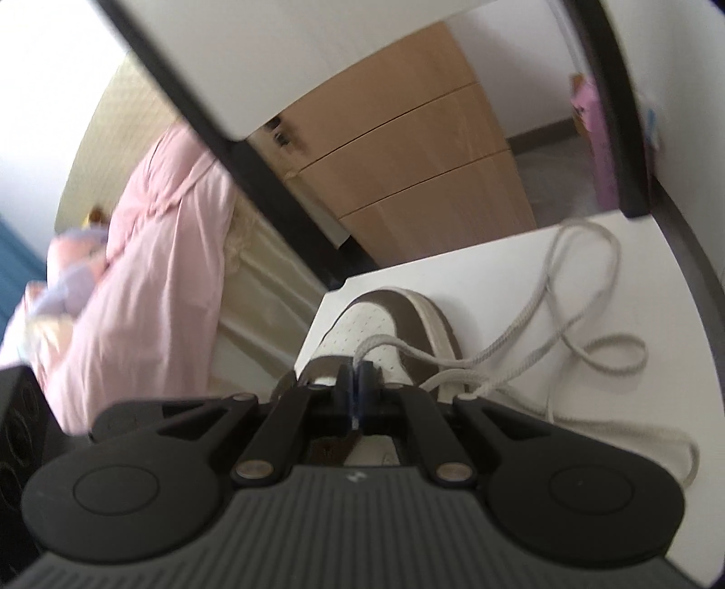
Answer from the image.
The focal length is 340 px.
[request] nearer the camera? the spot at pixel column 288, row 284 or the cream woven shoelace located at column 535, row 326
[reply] the cream woven shoelace located at column 535, row 326
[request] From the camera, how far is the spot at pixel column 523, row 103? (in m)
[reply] 0.821 m
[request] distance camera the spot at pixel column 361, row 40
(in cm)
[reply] 18.0 cm
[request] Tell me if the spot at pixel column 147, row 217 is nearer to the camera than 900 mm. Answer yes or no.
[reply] yes
